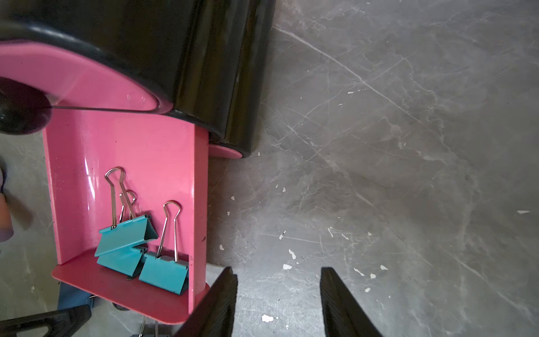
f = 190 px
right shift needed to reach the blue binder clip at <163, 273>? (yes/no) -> no
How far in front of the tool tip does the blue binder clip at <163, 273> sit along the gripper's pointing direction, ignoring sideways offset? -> 6.3 cm
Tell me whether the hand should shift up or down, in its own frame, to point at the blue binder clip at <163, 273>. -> down
